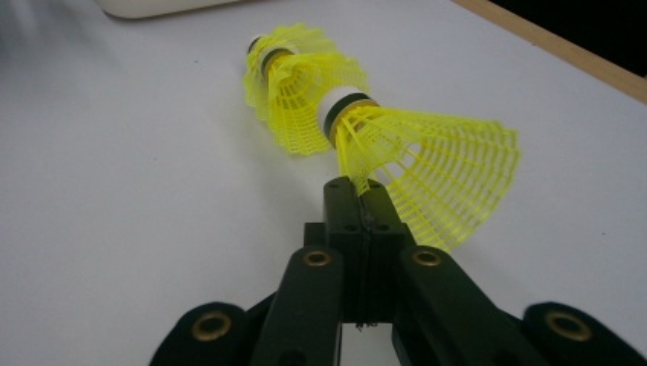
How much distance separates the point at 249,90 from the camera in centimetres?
22.1

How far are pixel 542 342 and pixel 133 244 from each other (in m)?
0.167

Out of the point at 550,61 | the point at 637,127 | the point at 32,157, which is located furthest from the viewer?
the point at 550,61

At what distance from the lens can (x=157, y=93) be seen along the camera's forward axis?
9.07 inches

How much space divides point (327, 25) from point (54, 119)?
0.758ft

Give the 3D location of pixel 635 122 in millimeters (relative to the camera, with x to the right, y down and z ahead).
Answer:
(250, -49, 262)

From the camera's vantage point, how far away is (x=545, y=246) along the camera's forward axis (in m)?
0.183

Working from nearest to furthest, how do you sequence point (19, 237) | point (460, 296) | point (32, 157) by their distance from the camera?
point (460, 296) → point (19, 237) → point (32, 157)

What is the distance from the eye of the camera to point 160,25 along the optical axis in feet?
0.936

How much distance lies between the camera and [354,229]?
82mm

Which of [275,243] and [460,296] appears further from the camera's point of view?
[275,243]

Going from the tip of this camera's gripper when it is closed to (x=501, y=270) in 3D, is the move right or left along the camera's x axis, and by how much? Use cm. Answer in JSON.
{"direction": "right", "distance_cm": 8.4}

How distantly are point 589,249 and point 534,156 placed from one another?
7.1cm

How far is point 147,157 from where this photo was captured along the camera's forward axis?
194 mm

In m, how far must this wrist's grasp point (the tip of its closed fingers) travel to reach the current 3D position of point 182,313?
0.090

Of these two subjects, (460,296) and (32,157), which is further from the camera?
(32,157)

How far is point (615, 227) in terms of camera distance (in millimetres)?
196

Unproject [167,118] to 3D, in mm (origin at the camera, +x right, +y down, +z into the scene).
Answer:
(-101, -43, 216)

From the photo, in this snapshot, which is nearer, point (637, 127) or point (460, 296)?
point (460, 296)

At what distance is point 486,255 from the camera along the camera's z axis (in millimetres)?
176

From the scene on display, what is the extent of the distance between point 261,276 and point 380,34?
255 millimetres

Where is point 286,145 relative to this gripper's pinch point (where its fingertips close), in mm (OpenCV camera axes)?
(-31, -32, 95)

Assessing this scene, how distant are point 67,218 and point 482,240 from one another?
217 mm

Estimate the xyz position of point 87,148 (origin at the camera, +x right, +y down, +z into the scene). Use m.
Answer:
(-0.138, -0.021, 0.194)

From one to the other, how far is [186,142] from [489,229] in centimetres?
18.6

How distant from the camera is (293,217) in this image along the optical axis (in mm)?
179

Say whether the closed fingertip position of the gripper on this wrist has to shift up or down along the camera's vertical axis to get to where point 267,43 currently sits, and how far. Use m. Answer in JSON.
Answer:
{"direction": "up", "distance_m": 0.100}
